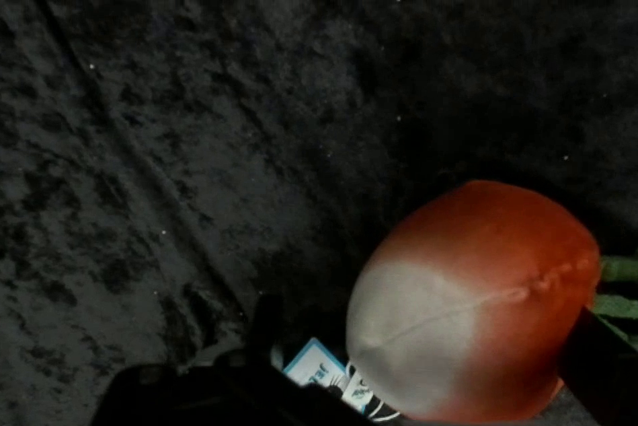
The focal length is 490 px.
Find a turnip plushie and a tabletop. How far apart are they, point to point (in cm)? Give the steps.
Turnip plushie: at (481, 297), depth ≈ 13.2 cm
Tabletop: at (91, 222), depth ≈ 18.6 cm
Difference across the image ≈ 13.1 cm
Depth difference = 18.6 − 13.2 = 5.4 cm
Straight-line distance = √(difference across the image² + depth difference²) = √(13.1² + 5.4²) = 14.2 cm
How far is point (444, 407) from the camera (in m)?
0.142
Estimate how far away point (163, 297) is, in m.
0.197
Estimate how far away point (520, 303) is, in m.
0.130
